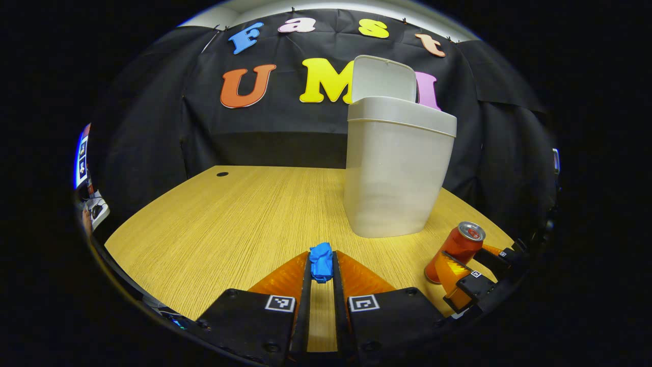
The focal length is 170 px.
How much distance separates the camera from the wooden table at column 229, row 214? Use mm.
The wooden table at column 229, row 214 sits about 315 mm away.
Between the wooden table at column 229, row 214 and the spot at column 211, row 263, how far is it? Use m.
0.152 m
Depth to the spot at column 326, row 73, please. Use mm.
Somewhere near 556 mm.
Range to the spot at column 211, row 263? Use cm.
18.3 cm, roughly.
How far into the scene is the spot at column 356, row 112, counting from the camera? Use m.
0.239 m from the camera.
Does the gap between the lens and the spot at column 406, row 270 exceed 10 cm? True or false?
true
